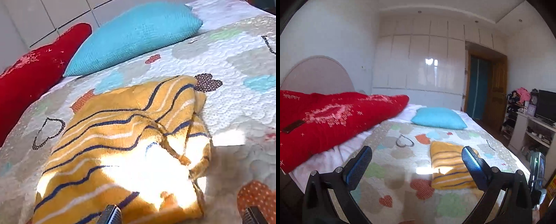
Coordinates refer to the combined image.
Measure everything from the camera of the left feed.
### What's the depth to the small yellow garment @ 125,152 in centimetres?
21.4 cm

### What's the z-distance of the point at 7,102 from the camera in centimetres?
71.6 cm

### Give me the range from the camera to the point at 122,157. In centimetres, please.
20.6 cm

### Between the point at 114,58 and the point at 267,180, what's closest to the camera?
the point at 267,180

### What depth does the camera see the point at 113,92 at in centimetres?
42.5 cm

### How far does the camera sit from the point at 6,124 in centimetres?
69.4 cm

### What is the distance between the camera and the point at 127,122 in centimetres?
25.9 cm

